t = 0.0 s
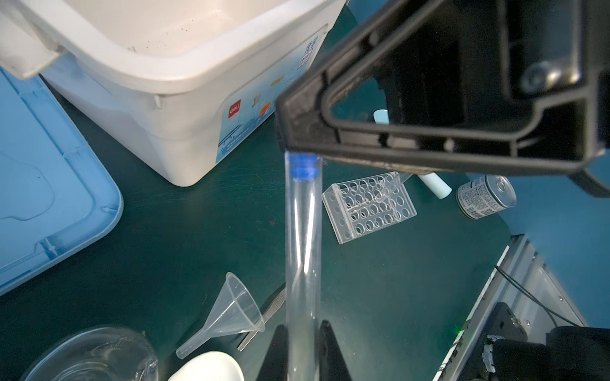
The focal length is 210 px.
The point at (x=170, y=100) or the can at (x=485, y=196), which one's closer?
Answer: the point at (x=170, y=100)
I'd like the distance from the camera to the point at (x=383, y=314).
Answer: 0.295 m
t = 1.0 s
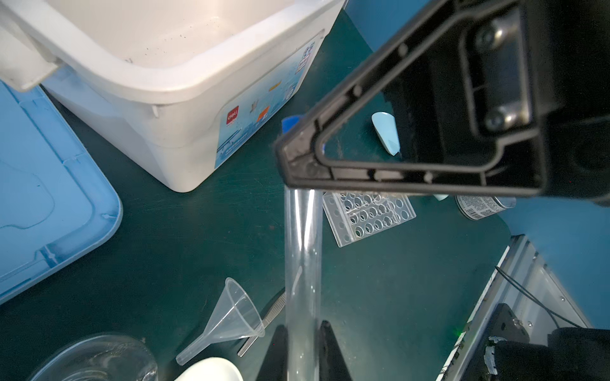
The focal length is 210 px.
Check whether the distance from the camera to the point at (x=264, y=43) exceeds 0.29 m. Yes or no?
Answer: no
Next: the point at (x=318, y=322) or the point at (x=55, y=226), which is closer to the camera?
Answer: the point at (x=318, y=322)
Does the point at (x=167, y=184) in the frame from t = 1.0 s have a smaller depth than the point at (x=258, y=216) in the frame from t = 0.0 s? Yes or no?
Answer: yes
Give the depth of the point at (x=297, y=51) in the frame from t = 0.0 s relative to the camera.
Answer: 0.219 m
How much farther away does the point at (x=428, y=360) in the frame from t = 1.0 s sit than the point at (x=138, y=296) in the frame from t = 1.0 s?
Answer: 0.093 m
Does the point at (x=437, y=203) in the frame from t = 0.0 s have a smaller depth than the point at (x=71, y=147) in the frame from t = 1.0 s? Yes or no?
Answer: no
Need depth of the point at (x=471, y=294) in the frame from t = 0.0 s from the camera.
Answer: 0.371 m
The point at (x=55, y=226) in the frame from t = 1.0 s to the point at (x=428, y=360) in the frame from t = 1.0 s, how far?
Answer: 0.453 m
